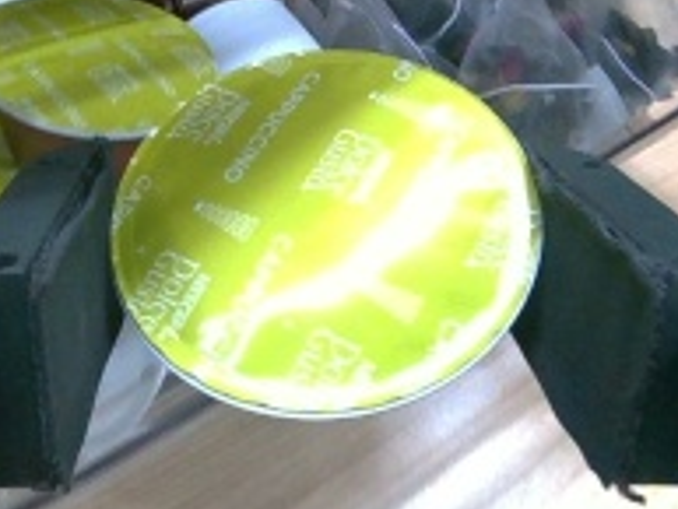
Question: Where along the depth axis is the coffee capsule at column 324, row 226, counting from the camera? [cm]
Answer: 9.0 cm

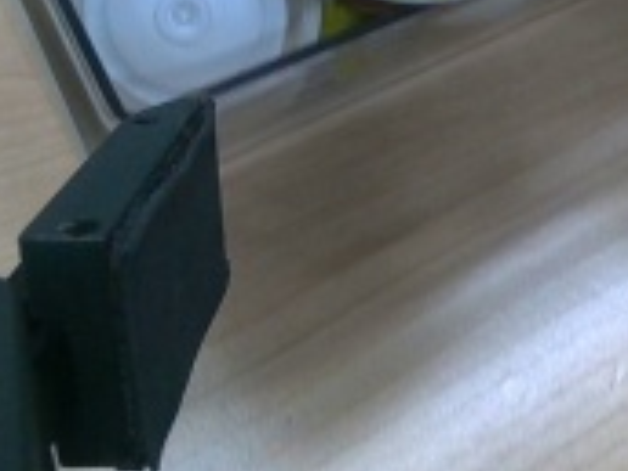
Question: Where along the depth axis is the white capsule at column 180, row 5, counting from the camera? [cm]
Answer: 14.3 cm

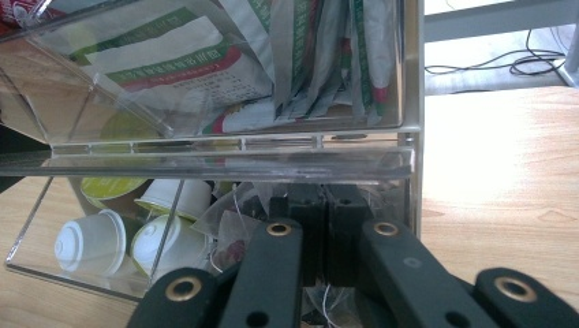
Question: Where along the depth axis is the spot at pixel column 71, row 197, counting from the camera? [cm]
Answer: 23.7 cm

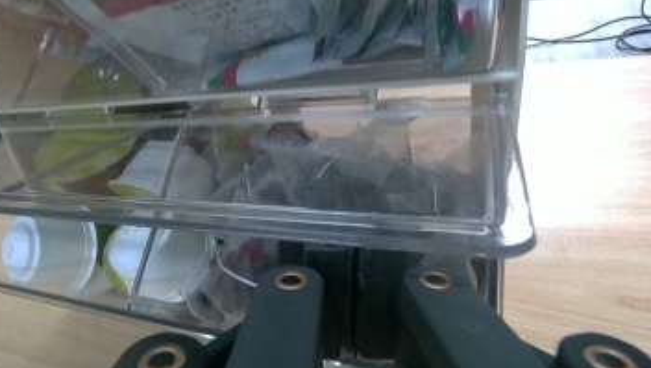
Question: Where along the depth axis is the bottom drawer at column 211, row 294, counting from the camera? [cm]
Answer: 16.9 cm

